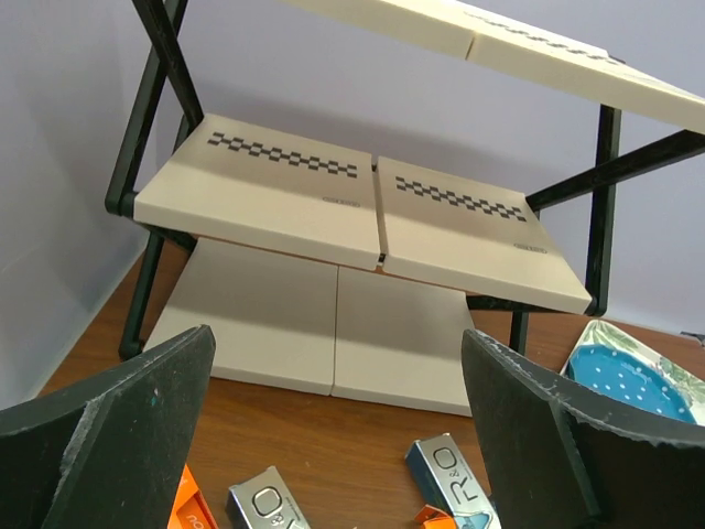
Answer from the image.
For the slowest grab of the orange carton at x=190, y=513, should the gripper parked at the left or right edge of the picture be used?
=> right
Sliding the orange carton at x=190, y=513 straight sideways out of the frame, which way is the shorter trip, right or left?
=> left
